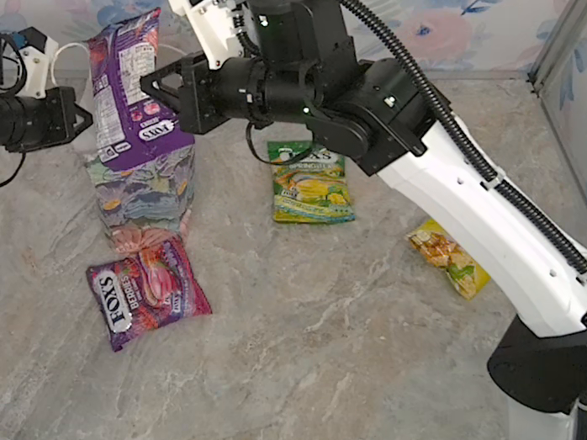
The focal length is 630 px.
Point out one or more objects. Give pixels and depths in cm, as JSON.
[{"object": "purple Fox's candy bag", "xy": [150, 287], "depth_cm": 91.2}]
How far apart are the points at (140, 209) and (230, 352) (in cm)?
24.0
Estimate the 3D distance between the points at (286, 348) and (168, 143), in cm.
39.6
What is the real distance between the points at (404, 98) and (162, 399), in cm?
57.0
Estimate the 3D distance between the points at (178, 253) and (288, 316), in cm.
18.8
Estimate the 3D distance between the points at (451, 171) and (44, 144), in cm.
47.7
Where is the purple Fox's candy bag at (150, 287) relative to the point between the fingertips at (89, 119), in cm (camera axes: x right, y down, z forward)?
7.8, 24.2, 6.3
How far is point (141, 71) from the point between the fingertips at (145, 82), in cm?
1.2
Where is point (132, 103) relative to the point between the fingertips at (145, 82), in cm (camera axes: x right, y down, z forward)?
-1.6, 2.2, 1.8
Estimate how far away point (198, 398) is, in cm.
85.2
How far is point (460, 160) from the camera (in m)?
0.471
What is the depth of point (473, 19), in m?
1.177
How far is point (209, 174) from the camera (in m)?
1.087
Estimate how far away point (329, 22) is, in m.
0.482
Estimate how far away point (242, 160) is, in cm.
110.4
